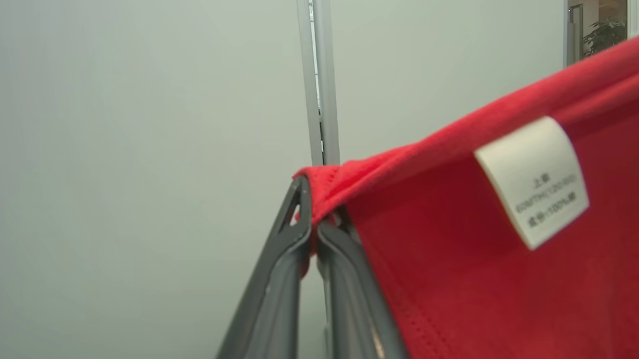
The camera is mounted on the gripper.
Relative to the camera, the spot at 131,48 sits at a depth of 45.0 centimetres.
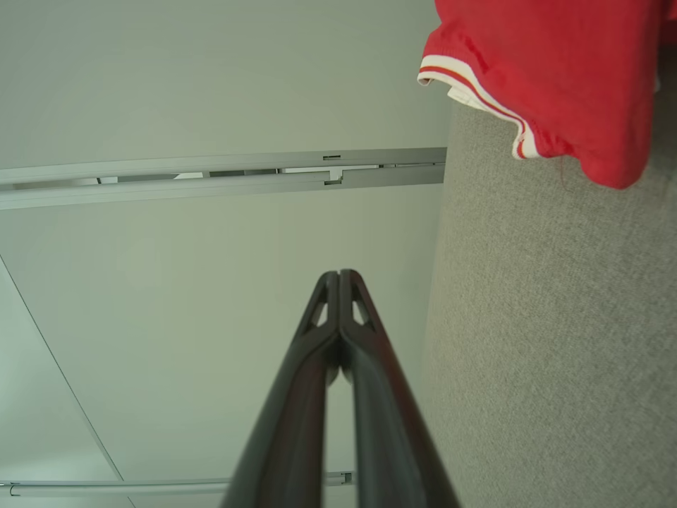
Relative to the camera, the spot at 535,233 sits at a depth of 20.9 centimetres.
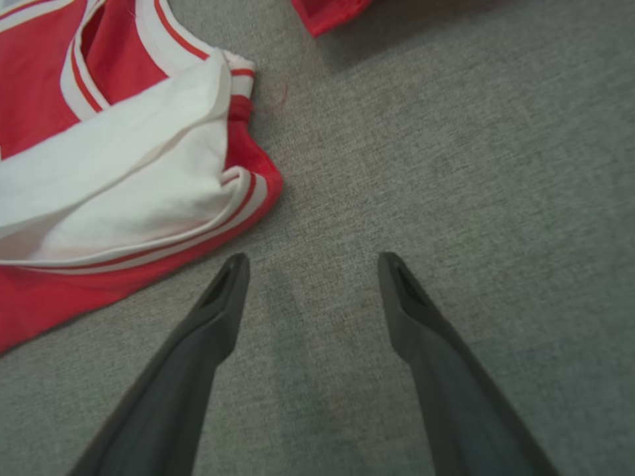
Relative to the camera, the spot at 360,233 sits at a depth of 11.6 centimetres.
